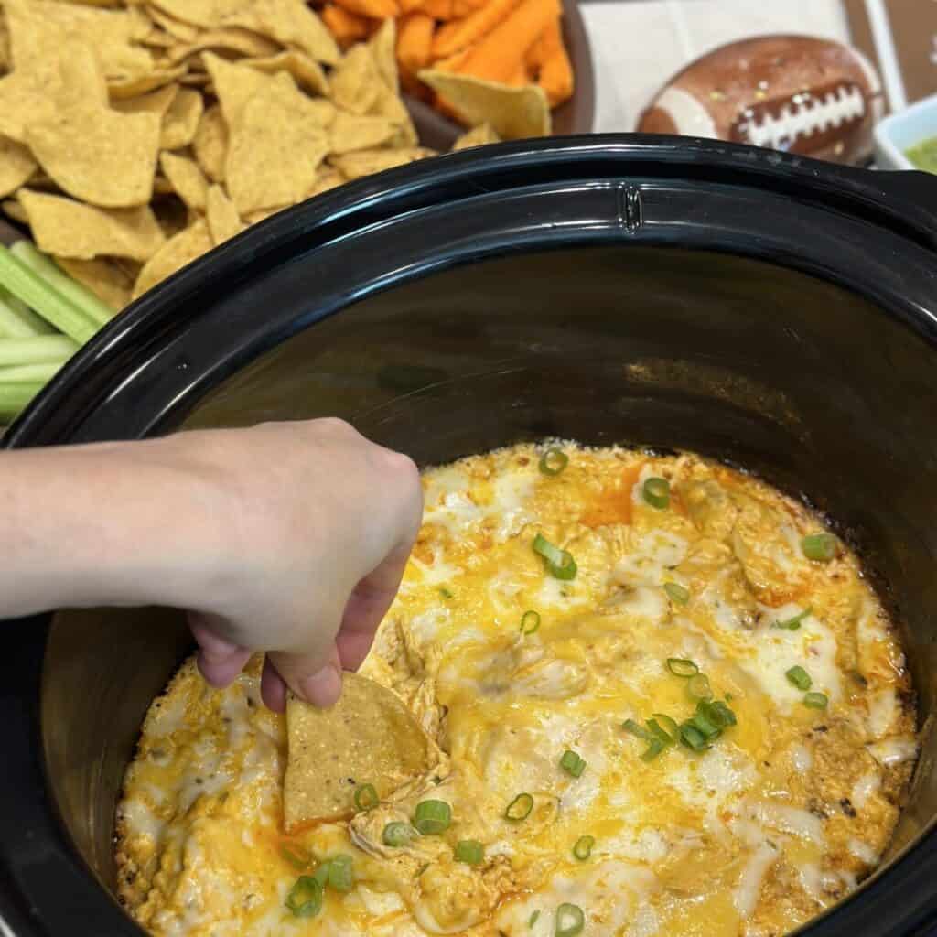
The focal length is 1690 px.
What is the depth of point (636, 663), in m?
0.575
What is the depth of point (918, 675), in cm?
59.1
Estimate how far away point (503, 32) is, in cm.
87.0
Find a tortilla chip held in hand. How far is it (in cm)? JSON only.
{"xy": [350, 752], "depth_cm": 55.8}
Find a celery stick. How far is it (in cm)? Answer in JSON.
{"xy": [63, 282], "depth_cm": 76.9}
